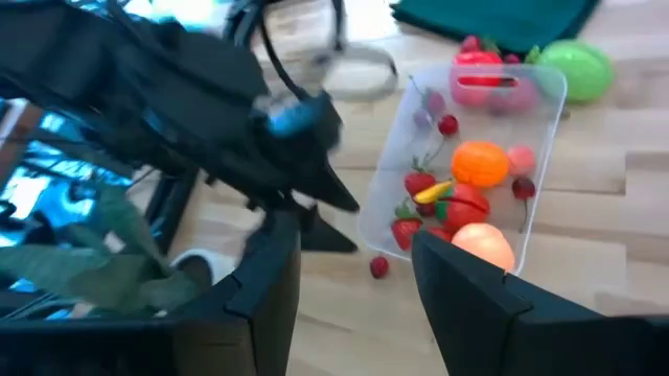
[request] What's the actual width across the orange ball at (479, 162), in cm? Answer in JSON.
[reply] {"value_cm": 5.1}
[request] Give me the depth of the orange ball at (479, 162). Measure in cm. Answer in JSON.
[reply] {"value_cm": 31.9}
